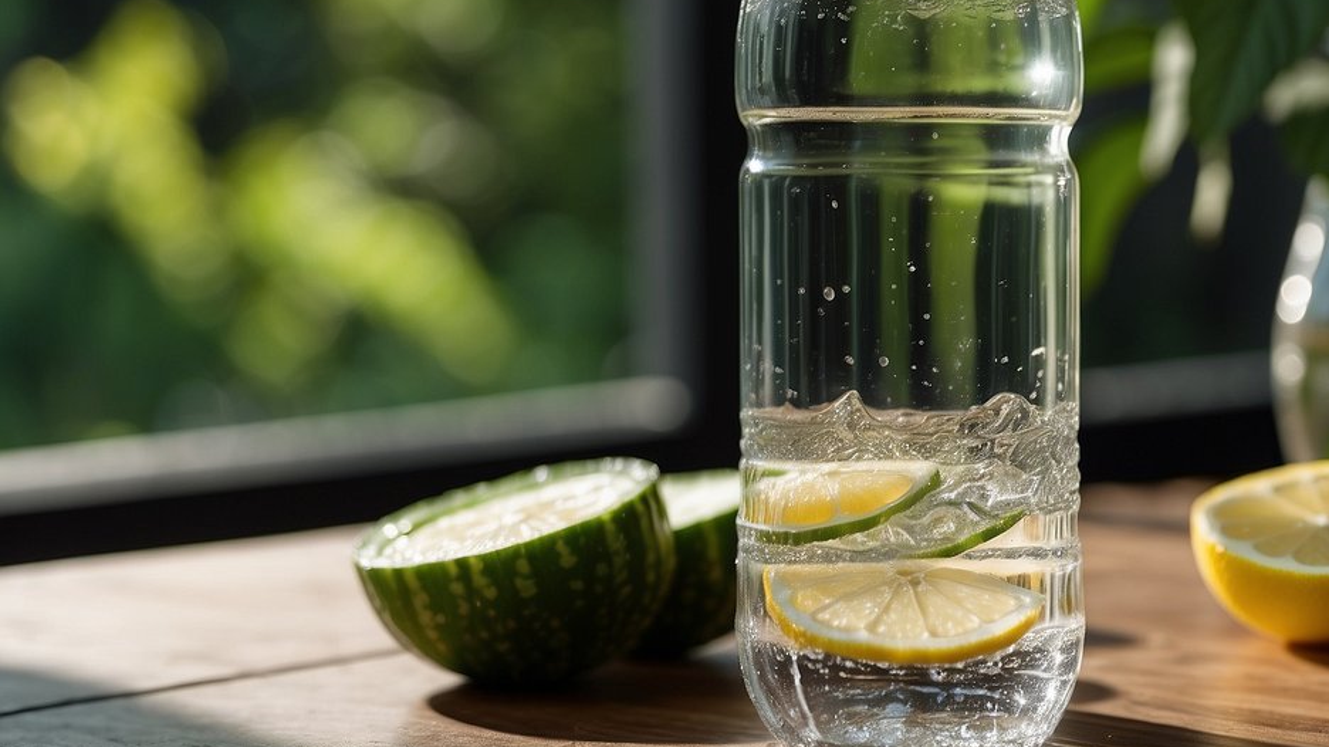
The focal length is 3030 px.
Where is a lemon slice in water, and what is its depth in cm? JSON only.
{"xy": [899, 611], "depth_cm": 65.8}
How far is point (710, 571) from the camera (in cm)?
75.3
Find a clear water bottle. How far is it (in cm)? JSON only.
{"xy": [908, 293], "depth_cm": 69.3}
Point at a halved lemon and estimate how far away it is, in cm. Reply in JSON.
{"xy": [1321, 550], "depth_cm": 76.8}
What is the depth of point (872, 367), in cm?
69.0
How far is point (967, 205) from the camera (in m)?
0.696
